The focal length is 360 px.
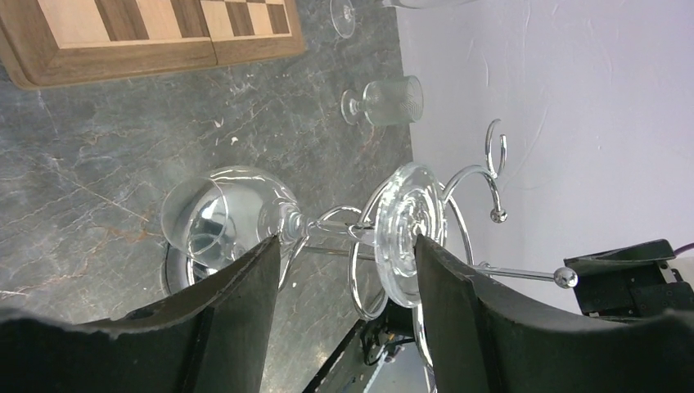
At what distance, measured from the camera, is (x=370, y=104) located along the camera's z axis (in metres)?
0.527

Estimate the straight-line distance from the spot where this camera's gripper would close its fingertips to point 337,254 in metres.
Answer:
0.397

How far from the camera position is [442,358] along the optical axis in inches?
4.08

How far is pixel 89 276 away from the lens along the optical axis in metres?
0.262

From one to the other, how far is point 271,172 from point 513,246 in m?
0.663

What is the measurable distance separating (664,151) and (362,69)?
57.2cm

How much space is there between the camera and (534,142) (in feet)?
2.426

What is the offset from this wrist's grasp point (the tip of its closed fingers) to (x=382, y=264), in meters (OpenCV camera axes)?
(0.015, 0.010, 0.001)

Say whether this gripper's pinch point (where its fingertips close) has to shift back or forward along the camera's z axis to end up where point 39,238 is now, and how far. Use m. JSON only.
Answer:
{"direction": "forward", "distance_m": 0.087}

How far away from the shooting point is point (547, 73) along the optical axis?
68.1cm

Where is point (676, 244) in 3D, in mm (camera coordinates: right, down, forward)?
(637, 91, 691)

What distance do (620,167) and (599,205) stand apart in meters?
0.089

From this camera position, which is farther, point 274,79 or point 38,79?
point 274,79

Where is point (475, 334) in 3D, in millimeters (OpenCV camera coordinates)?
(26, 29, 76)

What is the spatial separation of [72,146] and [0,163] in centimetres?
4.0

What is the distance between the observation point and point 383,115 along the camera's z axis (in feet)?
1.750

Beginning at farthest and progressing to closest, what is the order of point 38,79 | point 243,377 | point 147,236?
point 147,236 > point 38,79 > point 243,377

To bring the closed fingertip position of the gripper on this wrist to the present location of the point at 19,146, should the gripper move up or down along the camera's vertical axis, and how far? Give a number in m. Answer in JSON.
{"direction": "up", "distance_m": 0.051}

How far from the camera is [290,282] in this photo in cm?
46.1

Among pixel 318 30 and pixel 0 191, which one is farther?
pixel 318 30

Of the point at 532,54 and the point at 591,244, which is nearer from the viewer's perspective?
the point at 532,54

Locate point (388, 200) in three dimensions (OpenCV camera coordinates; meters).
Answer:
(0.015, 0.001, 0.153)

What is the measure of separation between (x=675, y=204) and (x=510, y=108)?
35.3cm

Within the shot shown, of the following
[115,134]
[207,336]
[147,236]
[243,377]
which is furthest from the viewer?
[147,236]

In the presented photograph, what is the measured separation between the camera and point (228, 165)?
1.215 feet

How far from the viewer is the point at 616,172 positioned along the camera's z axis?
691 millimetres

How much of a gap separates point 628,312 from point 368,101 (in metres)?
0.405
